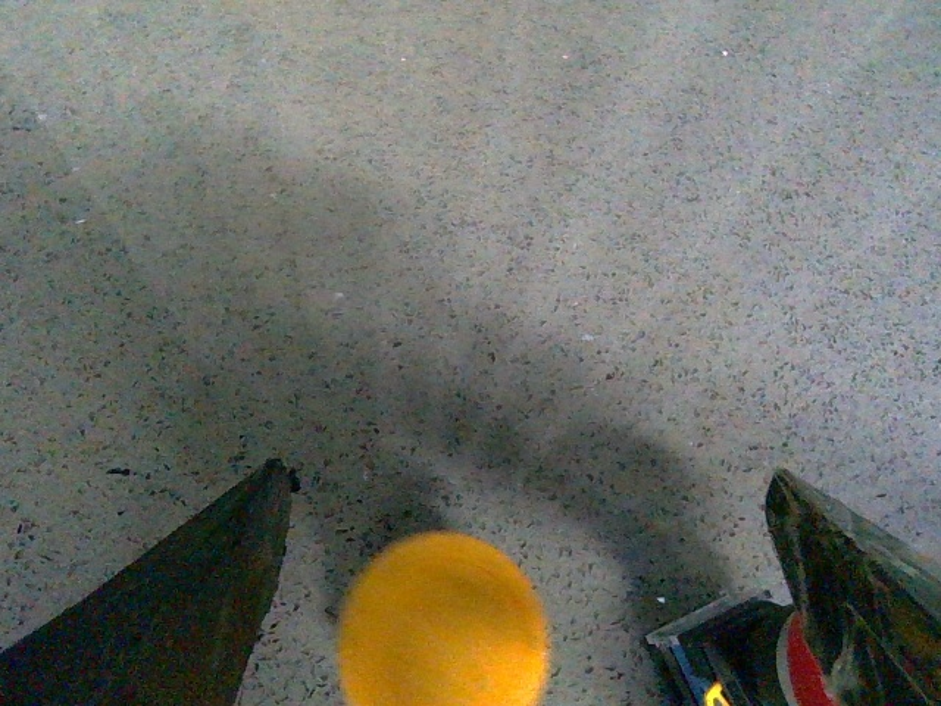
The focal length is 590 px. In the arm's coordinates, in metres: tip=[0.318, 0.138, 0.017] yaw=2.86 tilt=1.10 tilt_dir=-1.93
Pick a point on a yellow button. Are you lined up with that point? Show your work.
Yellow button: pixel (443, 618)
Going straight down, the gripper lands at: (454, 587)
Gap right in the picture ≈ -0.011 m
Gap up in the picture ≈ -0.020 m
Picture right, in the arm's axes = (cos(yaw), sin(yaw)) = (cos(2.86), sin(2.86)) = (-0.961, 0.278)
Picture up, in the arm's axes = (-sin(yaw), cos(yaw)) = (-0.278, -0.961)
Move = gap right × picture right + gap up × picture up = -0.011 × (-0.961, 0.278) + (-0.020) × (-0.278, -0.961) = (0.016, 0.016) m
New position = tip + move = (0.318, 0.138) + (0.016, 0.016) = (0.334, 0.154) m
Length of the move = √(0.016² + 0.016²) = 0.023 m
Lined up (within 0.02 m)? 0.023 ≥ 0.02, so no
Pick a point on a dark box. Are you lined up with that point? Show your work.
Dark box: pixel (730, 655)
Going straight down, the gripper lands at: (454, 587)
Gap right in the picture ≈ 0.063 m
Gap up in the picture ≈ -0.021 m
Picture right, in the arm's axes = (cos(yaw), sin(yaw)) = (cos(2.86), sin(2.86)) = (-0.961, 0.278)
Picture up, in the arm's axes = (-sin(yaw), cos(yaw)) = (-0.278, -0.961)
Move = gap right × picture right + gap up × picture up = 0.063 × (-0.961, 0.278) + (-0.021) × (-0.278, -0.961) = (-0.055, 0.038) m
New position = tip + move = (0.318, 0.138) + (-0.055, 0.038) = (0.263, 0.176) m
Length of the move = √((-0.055)² + 0.038²) = 0.067 m
Lined up (within 0.02 m)? 0.067 ≥ 0.02, so no
